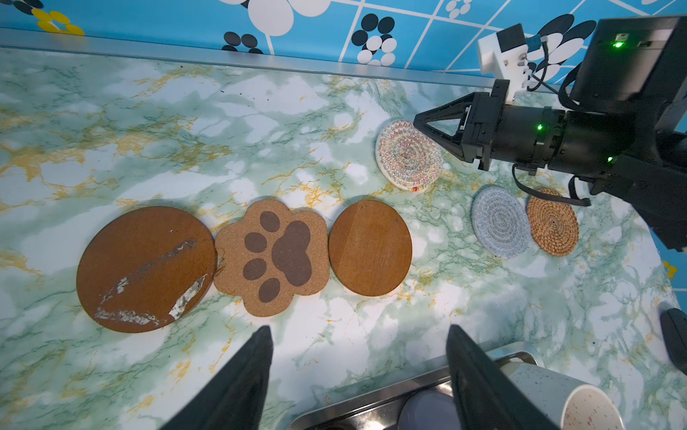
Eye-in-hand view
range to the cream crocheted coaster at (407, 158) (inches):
13.8
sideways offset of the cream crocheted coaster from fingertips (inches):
right by 3.0
